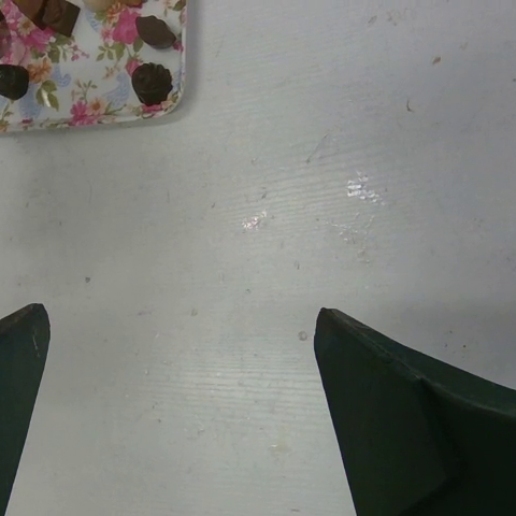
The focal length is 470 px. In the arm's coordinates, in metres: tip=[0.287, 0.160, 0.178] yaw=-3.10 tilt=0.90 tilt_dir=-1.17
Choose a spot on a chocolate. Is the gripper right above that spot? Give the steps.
Chocolate: at (151, 80)
Where the gripper would land: (290, 273)
Offset right in the image ≈ -0.098 m
Offset up in the image ≈ 0.134 m
Image right, in the arm's axes = (cos(yaw), sin(yaw)) = (cos(-3.10), sin(-3.10)) = (-0.999, -0.042)
Image up, in the arm's axes = (-sin(yaw), cos(yaw)) = (0.042, -0.999)
Move = offset right * image right + offset up * image up = -0.098 * (-0.999, -0.042) + 0.134 * (0.042, -0.999) = (0.104, -0.130) m
Target = tip + move = (0.287, 0.160) + (0.104, -0.130) = (0.391, 0.030) m
Distance to move = sqrt(0.104^2 + (-0.130)^2) = 0.166 m
Lined up (within 0.02 m)? 0.166 >= 0.02, so no
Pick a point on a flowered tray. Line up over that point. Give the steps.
Flowered tray: at (81, 67)
Where the gripper would land: (290, 273)
Offset right in the image ≈ -0.164 m
Offset up in the image ≈ 0.156 m
Image right, in the arm's axes = (cos(yaw), sin(yaw)) = (cos(-3.10), sin(-3.10)) = (-0.999, -0.042)
Image up, in the arm's axes = (-sin(yaw), cos(yaw)) = (0.042, -0.999)
Move = offset right * image right + offset up * image up = -0.164 * (-0.999, -0.042) + 0.156 * (0.042, -0.999) = (0.170, -0.149) m
Target = tip + move = (0.287, 0.160) + (0.170, -0.149) = (0.457, 0.011) m
Distance to move = sqrt(0.170^2 + (-0.149)^2) = 0.226 m
Lined up before the move (within 0.02 m)? 0.226 >= 0.02, so no
